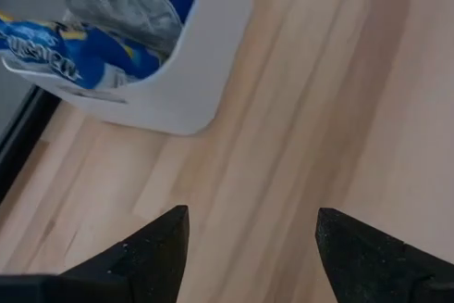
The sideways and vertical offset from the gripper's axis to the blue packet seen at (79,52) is 3.4 inches to the left and 2.4 inches up.
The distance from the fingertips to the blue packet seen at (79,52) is 4.9 inches.
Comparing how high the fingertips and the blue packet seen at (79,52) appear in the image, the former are lower.
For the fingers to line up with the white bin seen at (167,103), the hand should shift 2.0 inches to the left.
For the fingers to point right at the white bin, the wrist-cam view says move up.
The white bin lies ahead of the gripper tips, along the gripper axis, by 3.7 inches.
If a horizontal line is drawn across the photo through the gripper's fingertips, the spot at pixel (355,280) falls below it.
